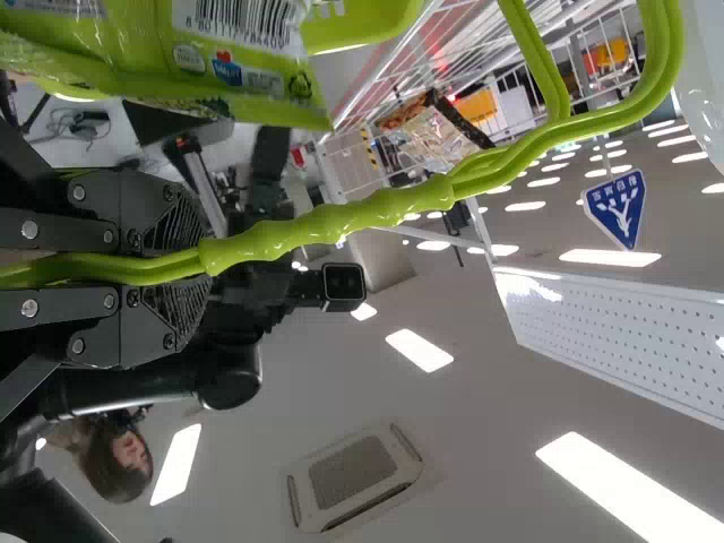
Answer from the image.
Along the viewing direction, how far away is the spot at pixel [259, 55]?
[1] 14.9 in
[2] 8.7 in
2
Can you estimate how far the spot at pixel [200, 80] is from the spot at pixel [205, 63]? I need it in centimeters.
0.9 cm.
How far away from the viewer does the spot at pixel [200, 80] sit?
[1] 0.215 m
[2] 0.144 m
1
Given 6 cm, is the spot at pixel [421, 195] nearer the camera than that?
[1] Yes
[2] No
2
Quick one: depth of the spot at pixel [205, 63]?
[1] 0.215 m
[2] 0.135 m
1
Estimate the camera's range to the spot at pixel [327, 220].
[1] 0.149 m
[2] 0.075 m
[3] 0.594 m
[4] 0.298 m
1
